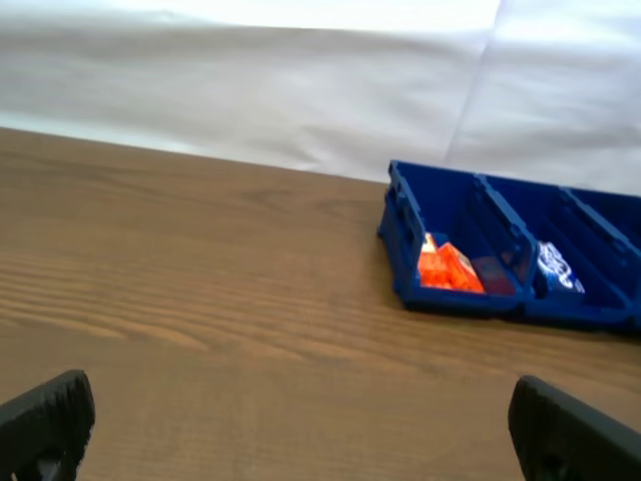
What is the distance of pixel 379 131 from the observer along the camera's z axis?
574mm

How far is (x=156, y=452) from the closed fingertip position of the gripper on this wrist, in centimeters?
19.0

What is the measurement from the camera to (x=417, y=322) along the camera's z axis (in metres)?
0.380

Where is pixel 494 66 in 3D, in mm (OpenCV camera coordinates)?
(210, -211, 537)

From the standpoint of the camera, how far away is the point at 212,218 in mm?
464

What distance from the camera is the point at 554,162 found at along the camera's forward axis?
0.609 metres

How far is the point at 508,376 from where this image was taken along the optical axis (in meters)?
0.344

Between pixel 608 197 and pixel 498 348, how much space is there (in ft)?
0.839

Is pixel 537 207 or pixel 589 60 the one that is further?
pixel 589 60

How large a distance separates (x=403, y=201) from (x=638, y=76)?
14.94 inches

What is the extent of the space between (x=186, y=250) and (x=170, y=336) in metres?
0.113

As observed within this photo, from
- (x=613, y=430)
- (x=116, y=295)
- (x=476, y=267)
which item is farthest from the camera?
(x=476, y=267)

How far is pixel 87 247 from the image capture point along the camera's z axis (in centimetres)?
38.4

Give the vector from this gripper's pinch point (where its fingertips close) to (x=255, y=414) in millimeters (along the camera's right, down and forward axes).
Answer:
(-36, 76, 178)

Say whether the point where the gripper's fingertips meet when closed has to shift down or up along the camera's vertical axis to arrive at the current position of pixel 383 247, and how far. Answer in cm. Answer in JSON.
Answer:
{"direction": "up", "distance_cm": 2.8}

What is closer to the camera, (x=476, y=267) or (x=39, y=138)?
(x=476, y=267)

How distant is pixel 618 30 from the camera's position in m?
0.522

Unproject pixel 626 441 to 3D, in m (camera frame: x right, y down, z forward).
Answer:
(0.047, 0.031, 0.069)

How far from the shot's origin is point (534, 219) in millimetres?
499

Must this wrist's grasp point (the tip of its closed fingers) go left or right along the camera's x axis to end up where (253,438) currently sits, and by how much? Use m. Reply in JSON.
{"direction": "left", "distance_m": 0.035}

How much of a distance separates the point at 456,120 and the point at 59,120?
527 mm

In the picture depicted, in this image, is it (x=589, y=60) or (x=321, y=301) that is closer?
(x=321, y=301)

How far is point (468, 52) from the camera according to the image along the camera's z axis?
0.525 meters

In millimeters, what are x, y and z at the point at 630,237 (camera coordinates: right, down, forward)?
(344, -4, 500)

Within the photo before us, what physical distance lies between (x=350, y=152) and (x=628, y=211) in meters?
0.327

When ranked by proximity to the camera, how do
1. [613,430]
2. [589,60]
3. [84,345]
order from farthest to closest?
[589,60]
[84,345]
[613,430]

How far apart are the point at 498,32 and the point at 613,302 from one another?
325 millimetres
